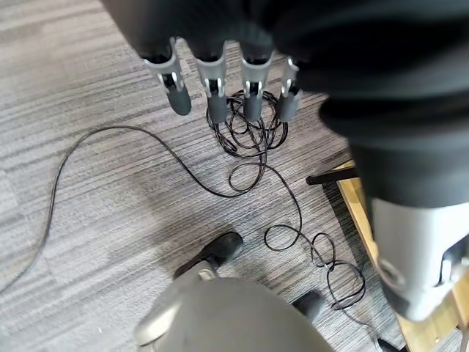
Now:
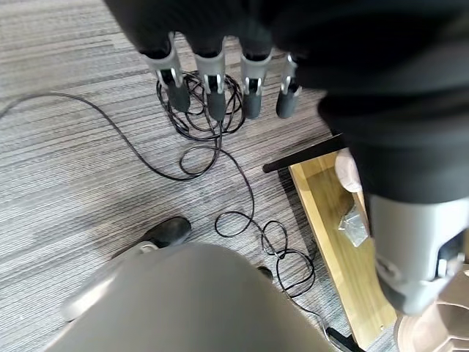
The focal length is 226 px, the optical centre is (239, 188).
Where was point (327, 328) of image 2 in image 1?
[378, 340]
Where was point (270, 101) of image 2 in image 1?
[308, 113]
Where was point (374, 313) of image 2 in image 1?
[429, 325]
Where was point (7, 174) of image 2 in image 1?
[82, 201]
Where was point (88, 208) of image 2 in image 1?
[153, 228]
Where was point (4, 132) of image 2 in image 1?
[77, 164]
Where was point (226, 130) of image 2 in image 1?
[270, 146]
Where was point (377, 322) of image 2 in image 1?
[431, 334]
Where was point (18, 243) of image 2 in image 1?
[95, 263]
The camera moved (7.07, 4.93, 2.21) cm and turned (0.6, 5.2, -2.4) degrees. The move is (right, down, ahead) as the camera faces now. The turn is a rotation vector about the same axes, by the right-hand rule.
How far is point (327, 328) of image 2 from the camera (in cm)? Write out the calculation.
Same point in image 1: (378, 340)
Lens distortion: small
With the camera's turn undone = (378, 340) rotated by (-0.6, -5.2, 2.4) degrees = (346, 341)
Disparity in x = 346 - 327 = 19 px
Pixels from centre = 346 - 239 = 107 px
Depth = (focal length * move right - pixels from centre * move ahead) / disparity = (226 * 7.07 - 107 * 2.21) / 19 = (1597.82 - 236.47) / 19 = 1361.35 / 19 = 71.6 cm
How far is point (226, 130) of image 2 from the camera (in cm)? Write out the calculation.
Same point in image 1: (270, 146)
Lens distortion: small
With the camera's turn undone = (270, 146) rotated by (-0.6, -5.2, 2.4) degrees = (251, 150)
Disparity in x = 251 - 226 = 25 px
Pixels from centre = 251 - 239 = 12 px
Depth = (focal length * move right - pixels from centre * move ahead) / disparity = (226 * 7.07 - 12 * 2.21) / 25 = (1597.82 - 26.52) / 25 = 1571.3 / 25 = 62.9 cm
